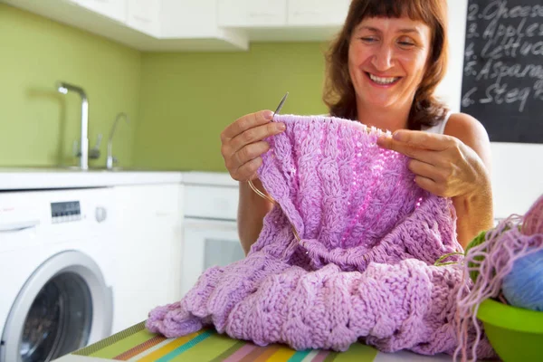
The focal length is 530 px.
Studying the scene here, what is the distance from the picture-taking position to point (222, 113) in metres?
2.96

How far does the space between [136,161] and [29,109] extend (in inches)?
36.4

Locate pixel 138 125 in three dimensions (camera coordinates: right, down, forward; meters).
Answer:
(-0.78, -0.33, 3.10)

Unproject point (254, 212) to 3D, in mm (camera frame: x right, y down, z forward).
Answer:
(-32, 60, 1021)

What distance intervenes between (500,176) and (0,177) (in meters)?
1.83

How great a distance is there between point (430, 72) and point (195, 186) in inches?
56.5

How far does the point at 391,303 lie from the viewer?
1.78 feet

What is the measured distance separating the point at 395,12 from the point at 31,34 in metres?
1.73

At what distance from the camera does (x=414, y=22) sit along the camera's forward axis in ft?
3.48

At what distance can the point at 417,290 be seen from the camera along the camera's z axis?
0.55 m

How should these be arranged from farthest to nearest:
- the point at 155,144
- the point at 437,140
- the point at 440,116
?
the point at 155,144 > the point at 440,116 > the point at 437,140

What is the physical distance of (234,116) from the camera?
2939mm

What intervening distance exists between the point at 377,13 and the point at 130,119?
221 cm

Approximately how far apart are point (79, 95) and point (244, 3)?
0.91 m

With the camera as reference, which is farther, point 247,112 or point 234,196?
point 247,112

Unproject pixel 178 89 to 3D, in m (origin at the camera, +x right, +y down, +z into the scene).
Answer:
(-0.53, -0.53, 3.03)

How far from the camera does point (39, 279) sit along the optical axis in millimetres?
1563

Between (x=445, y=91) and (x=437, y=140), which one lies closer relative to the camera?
(x=437, y=140)

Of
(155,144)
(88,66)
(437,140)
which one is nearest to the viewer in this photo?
(437,140)

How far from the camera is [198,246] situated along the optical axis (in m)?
2.40

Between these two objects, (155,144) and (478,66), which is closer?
(478,66)

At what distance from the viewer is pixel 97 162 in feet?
8.91

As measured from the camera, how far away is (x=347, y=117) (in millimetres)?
1241
